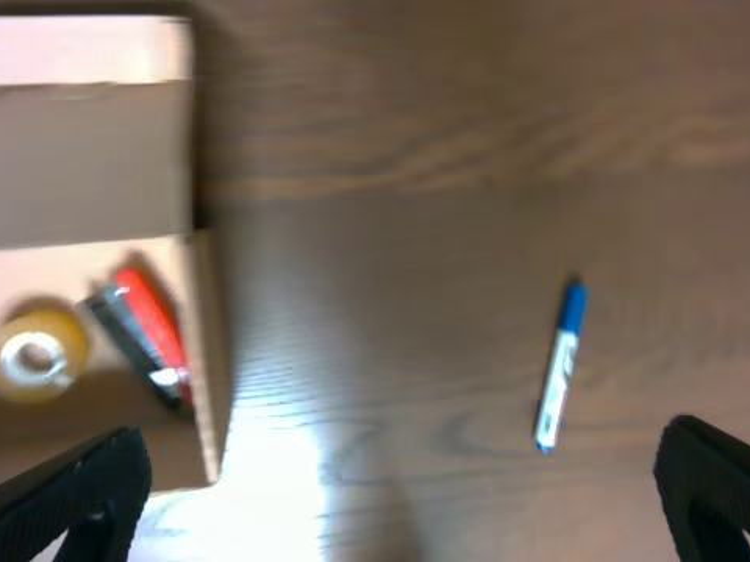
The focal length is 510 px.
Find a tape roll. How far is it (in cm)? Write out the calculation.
Location: (39, 345)
Edges: (38, 311), (38, 401)
Span in pixels = 401 - 311 = 90 px
True span ≈ 5.9 cm
Depth = focal length × true span / span in pixels = 510 × 5.9 / 90 = 33.4 cm
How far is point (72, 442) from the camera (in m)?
0.34
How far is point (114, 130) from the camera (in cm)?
29.1
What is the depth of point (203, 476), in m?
0.28
